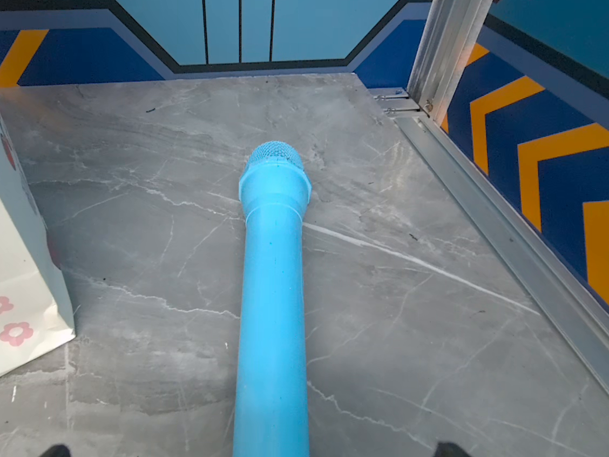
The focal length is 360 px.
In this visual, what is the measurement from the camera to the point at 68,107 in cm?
34.2

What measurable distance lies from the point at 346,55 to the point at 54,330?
409 mm

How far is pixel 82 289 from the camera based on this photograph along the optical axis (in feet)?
0.67

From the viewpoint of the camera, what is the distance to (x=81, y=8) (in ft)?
1.12

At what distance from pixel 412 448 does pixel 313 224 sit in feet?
0.48

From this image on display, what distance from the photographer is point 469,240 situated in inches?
11.12

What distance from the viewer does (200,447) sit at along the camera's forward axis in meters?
0.16

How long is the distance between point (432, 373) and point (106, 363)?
17.5 centimetres

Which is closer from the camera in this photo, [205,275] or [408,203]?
[205,275]

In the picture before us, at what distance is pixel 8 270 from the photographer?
138mm

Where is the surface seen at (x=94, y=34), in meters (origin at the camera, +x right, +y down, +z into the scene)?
(-0.217, -0.186, 0.359)

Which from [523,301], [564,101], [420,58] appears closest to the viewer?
[523,301]

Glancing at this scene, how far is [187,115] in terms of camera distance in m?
0.35

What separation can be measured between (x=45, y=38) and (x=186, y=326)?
13.33 inches

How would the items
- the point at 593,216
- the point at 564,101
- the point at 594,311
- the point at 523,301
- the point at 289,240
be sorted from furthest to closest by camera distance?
1. the point at 564,101
2. the point at 593,216
3. the point at 594,311
4. the point at 523,301
5. the point at 289,240

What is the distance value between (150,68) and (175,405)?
353 millimetres

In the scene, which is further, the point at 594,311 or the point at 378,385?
the point at 594,311

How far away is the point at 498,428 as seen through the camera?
188 millimetres

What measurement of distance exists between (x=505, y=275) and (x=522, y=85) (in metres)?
0.21

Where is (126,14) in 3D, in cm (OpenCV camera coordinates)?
(-18.1, -20.1, 35.8)

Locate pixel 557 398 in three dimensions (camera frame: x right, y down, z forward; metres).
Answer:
(0.129, 0.084, 0.206)

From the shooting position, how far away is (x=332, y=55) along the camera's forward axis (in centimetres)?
44.8

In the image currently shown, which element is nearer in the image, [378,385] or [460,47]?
[378,385]
